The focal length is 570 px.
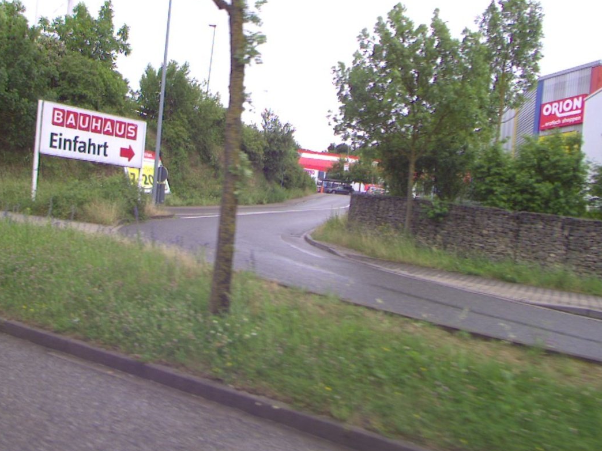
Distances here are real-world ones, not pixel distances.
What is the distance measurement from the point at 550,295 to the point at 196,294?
7444 millimetres

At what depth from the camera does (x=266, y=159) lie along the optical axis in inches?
1888

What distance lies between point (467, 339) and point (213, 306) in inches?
99.1

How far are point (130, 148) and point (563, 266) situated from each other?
1256cm

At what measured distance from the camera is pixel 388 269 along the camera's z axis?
12129 mm

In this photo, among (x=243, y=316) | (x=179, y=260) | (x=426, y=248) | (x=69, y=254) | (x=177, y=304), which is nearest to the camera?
(x=243, y=316)

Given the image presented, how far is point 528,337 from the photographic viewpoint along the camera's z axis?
6.60 metres

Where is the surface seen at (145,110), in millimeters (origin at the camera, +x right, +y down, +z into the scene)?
(-9802, -6959, 34659)

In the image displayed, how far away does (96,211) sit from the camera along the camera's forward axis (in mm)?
14560

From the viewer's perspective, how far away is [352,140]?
15.0 m

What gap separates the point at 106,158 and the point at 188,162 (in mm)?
17326

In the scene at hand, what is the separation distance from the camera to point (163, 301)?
6369mm

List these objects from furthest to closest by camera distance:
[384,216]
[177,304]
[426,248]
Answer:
1. [384,216]
2. [426,248]
3. [177,304]

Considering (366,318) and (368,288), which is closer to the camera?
(366,318)

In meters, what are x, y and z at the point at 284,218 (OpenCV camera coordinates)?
(-0.82, -0.31, 26.67)

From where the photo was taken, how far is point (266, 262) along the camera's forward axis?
10.4 m

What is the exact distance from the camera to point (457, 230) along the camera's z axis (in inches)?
577

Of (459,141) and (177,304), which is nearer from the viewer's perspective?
(177,304)

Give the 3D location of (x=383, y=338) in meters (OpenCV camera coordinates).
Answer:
(0.76, 1.04, 5.59)

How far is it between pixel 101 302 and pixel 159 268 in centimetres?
135

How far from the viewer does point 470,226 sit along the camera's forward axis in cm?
1440

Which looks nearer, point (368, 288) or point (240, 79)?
point (240, 79)

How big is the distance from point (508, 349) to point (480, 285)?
19.5 ft
